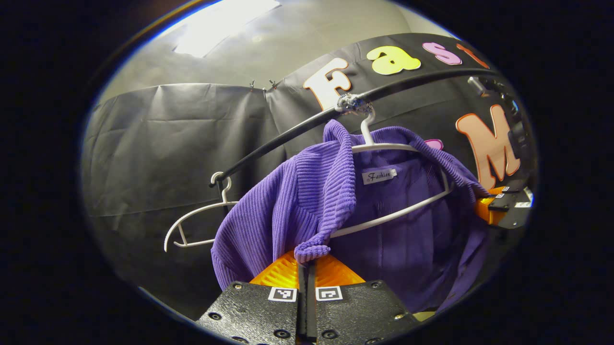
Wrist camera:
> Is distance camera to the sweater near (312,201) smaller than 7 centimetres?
no
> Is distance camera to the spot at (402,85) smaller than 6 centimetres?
no
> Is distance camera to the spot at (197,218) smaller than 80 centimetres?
yes
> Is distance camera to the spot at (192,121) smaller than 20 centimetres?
no
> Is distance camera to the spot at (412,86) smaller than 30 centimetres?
yes
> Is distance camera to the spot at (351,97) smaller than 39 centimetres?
yes
